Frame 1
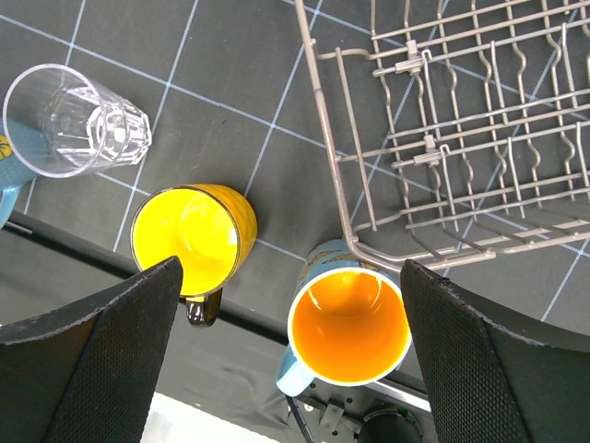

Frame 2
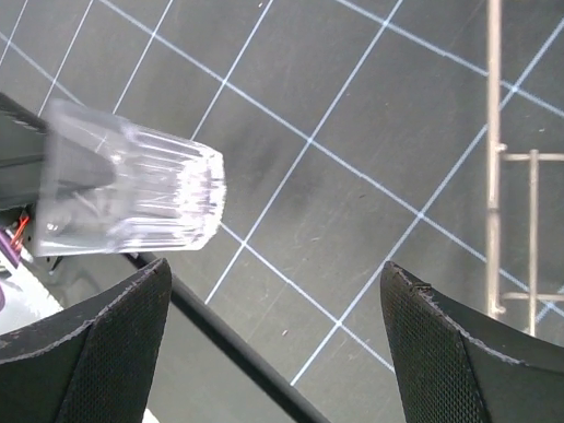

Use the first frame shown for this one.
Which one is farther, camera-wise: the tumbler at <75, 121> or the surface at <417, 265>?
the tumbler at <75, 121>
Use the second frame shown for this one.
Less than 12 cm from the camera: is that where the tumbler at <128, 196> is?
no
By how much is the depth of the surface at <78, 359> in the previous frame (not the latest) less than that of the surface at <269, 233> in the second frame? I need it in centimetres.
29.4 cm
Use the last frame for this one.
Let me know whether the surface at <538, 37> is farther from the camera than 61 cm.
no
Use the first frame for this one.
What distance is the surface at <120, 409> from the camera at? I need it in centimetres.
approx. 9.8 cm
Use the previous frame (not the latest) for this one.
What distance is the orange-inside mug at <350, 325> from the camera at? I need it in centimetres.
approx. 33.0 cm
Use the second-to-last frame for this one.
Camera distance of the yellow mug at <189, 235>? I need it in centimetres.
approx. 34.7 cm
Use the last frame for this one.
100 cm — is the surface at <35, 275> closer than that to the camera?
yes
